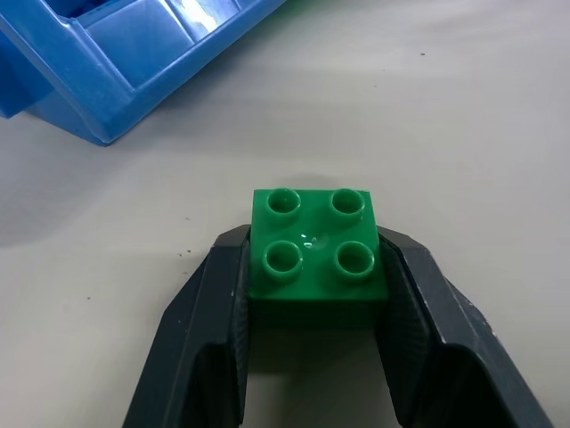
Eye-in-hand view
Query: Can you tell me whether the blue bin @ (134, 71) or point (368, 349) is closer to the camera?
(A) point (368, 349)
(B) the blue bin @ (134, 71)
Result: (A) point (368, 349)
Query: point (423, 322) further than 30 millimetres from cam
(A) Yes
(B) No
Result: (A) Yes
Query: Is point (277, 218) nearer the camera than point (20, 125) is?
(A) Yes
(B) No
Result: (A) Yes
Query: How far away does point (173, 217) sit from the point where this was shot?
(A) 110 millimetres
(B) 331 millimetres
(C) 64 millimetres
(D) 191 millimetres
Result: (A) 110 millimetres
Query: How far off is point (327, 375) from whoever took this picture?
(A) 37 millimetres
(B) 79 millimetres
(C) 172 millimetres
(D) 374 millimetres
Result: (B) 79 millimetres
